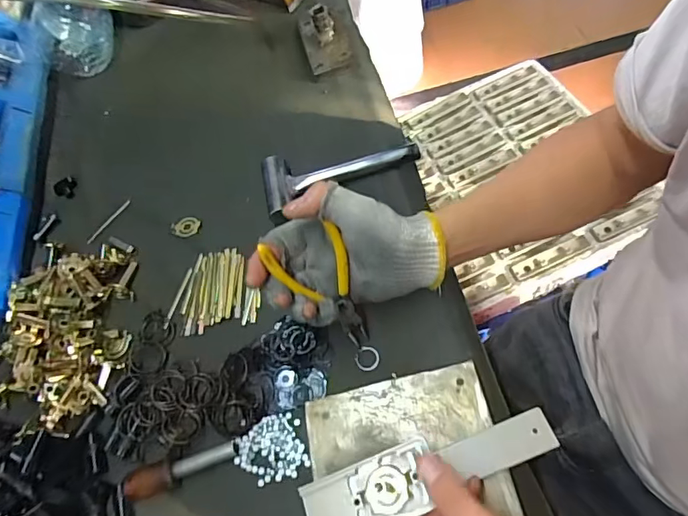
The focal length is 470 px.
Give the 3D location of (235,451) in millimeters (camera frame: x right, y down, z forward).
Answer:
(-94, 168, 422)

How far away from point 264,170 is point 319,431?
28.6 centimetres

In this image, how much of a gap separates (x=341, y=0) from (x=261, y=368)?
1.764 ft

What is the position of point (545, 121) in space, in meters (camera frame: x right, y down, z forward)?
(0.444, -0.302, 1.001)

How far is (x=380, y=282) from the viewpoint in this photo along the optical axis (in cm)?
39.3

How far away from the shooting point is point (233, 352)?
46.3 cm

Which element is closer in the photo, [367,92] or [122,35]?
[367,92]

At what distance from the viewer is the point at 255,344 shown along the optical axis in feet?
1.513

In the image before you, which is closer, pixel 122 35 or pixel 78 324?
pixel 78 324

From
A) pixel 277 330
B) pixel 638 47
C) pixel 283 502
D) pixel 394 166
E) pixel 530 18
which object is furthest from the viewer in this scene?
pixel 530 18

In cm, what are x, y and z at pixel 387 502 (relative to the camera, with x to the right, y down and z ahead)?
(2.9, 16.1, 31.9)

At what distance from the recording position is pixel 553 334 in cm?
52.1

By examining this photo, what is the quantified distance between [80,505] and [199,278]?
223 mm

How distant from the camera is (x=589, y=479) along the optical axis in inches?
17.58

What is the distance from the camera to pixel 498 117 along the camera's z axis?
1.027m

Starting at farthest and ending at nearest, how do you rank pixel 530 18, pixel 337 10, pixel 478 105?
pixel 530 18, pixel 478 105, pixel 337 10

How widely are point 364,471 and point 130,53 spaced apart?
670 millimetres

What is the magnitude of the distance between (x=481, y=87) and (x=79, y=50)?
0.813 m

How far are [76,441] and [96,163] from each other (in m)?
0.340

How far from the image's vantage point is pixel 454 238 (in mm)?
393

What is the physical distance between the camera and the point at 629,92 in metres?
0.338

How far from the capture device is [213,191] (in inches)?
21.91
